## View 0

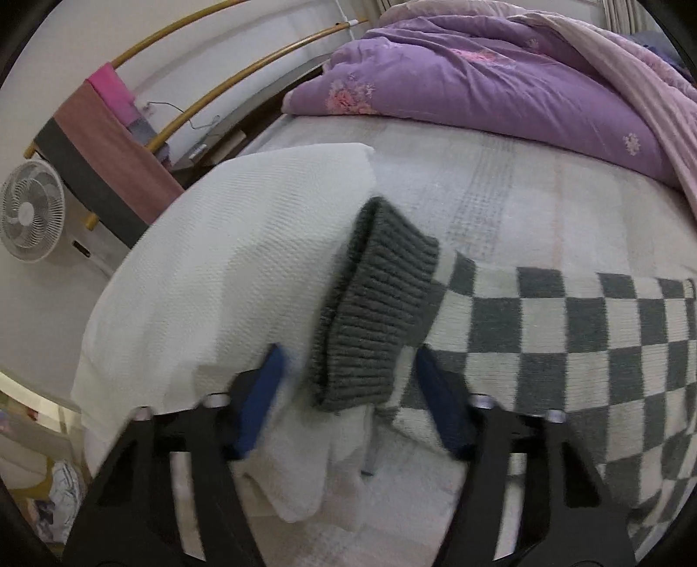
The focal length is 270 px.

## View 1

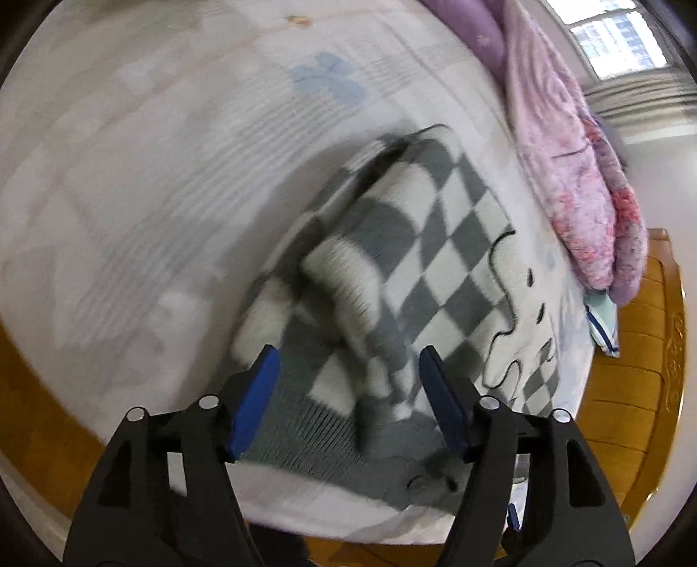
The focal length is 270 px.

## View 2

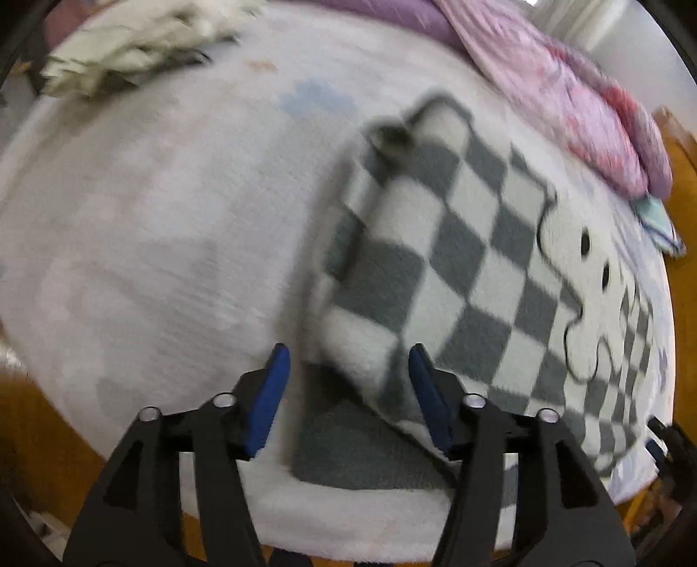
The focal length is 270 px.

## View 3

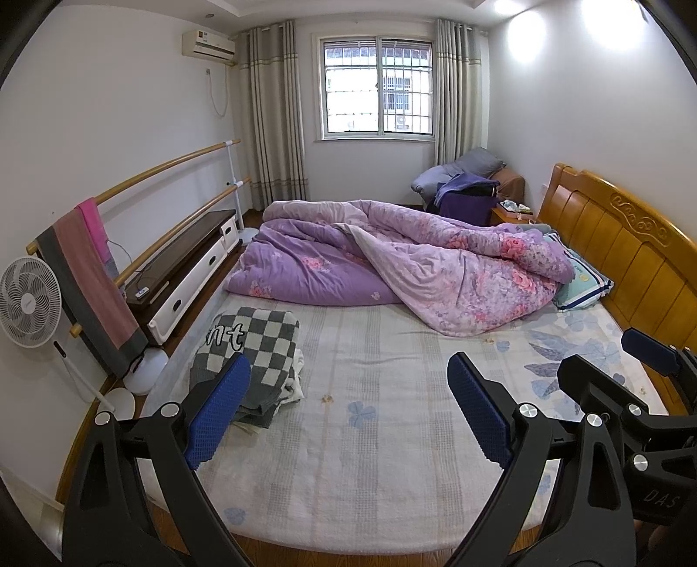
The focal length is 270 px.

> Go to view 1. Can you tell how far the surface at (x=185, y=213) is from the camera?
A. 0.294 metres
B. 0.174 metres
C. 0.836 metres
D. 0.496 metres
B
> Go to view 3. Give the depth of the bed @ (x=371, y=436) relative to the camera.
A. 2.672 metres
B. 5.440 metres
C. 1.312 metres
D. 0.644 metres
D
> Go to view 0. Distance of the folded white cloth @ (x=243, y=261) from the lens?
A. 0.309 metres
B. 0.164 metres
B
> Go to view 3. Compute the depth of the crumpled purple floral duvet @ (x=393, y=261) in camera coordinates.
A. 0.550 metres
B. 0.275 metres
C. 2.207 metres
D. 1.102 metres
D
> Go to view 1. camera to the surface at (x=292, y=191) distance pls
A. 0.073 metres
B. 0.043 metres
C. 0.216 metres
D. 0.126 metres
C
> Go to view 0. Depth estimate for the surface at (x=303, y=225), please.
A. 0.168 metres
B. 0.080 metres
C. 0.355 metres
A
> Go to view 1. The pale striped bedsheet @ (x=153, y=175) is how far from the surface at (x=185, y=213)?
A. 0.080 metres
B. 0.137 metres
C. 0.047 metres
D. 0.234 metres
C
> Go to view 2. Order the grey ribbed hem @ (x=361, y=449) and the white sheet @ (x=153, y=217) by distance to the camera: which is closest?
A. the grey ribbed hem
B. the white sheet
A
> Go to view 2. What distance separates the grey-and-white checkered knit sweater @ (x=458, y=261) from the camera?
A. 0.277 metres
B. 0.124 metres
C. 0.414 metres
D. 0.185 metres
D
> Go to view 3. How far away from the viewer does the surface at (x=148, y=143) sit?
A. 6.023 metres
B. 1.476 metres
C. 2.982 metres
B
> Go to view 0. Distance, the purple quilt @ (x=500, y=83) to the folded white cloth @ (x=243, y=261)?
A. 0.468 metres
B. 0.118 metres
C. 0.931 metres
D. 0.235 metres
A
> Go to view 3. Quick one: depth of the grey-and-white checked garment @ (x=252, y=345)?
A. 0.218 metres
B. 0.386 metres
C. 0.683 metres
C
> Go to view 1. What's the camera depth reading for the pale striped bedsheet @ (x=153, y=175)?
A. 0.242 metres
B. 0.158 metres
B
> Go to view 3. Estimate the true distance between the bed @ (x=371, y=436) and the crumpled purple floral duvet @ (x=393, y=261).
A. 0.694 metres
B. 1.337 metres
A
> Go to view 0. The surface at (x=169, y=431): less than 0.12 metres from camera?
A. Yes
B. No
A
